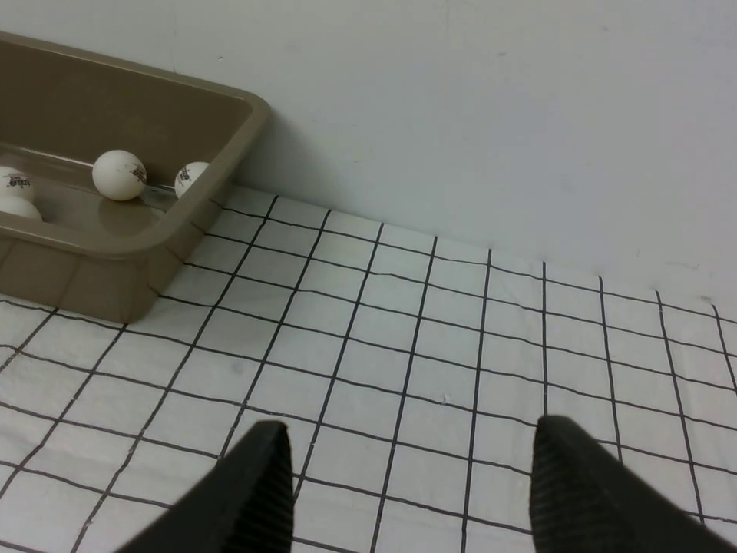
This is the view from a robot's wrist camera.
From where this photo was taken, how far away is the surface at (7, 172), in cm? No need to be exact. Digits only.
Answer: 51
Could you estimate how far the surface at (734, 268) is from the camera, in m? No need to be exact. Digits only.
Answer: 0.56
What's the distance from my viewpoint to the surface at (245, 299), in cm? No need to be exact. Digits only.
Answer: 51
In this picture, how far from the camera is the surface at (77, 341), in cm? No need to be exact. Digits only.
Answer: 45
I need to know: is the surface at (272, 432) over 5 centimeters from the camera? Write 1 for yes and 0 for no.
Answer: 1
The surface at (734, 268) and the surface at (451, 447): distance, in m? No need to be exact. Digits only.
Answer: 0.30
